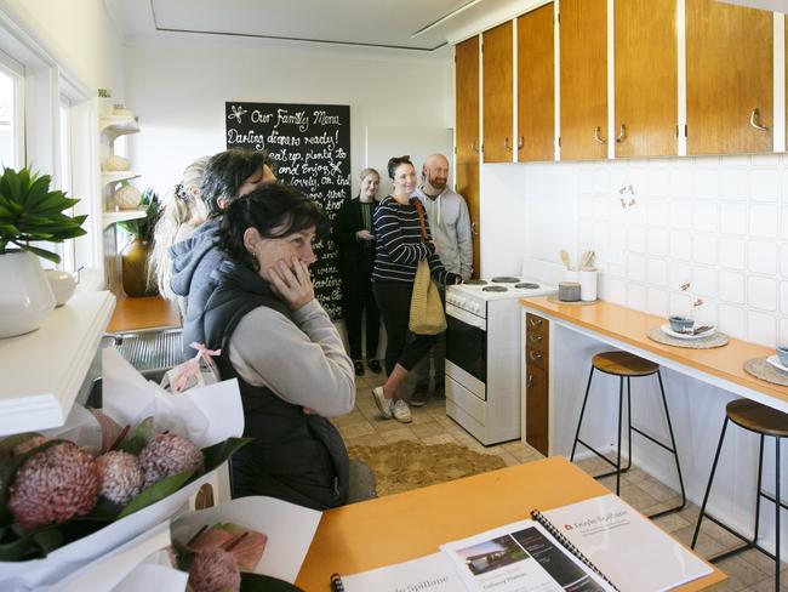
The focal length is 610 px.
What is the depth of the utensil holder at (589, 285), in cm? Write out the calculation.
Edge pixels: (588, 269), (588, 301)
Actual size ≈ 17.9 cm
Apparent size = 301 - 269 = 32 px
Depth = focal length × actual size / apparent size = 610 × 17.9 / 32 = 341.2 cm
